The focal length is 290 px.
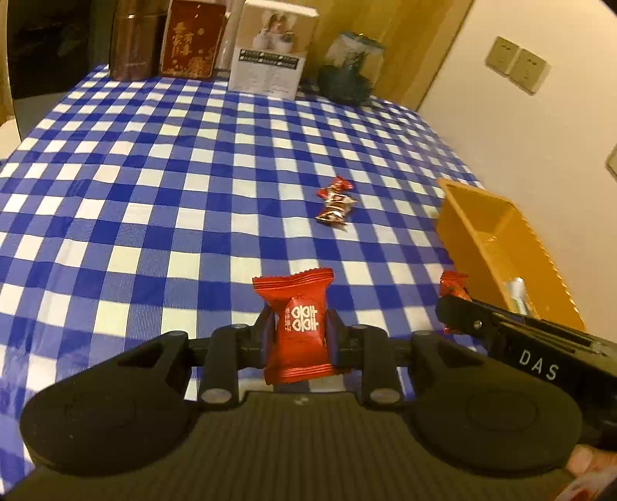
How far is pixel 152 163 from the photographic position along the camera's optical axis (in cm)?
30.5

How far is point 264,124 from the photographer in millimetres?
435

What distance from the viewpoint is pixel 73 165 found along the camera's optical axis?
0.860 ft

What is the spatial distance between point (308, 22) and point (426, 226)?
15.90 inches

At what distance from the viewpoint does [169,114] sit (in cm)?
38.4

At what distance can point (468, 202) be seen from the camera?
1.218ft

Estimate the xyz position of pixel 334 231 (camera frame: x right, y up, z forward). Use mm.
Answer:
(38, 13, 317)

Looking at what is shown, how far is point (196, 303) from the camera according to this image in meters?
0.22

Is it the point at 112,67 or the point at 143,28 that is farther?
the point at 112,67

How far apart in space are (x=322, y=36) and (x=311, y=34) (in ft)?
0.54

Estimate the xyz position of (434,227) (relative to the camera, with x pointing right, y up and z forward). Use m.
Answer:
(0.192, 0.023, 0.382)

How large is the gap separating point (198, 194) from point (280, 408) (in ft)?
0.91

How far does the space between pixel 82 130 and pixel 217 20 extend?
1.019ft

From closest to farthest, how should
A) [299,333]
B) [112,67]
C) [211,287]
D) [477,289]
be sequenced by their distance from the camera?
[299,333]
[211,287]
[477,289]
[112,67]

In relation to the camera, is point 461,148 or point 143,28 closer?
point 143,28

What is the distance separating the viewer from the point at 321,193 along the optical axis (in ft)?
1.15

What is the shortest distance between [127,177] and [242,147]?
0.532 feet

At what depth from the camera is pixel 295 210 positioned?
0.32 metres

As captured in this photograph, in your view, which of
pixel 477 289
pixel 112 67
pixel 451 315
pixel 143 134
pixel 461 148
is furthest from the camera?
pixel 461 148

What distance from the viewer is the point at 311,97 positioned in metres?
0.56

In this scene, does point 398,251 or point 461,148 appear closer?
point 398,251

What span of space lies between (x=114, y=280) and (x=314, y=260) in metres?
0.19

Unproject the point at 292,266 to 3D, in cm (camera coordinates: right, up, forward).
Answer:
(-0.7, -2.2, 27.2)
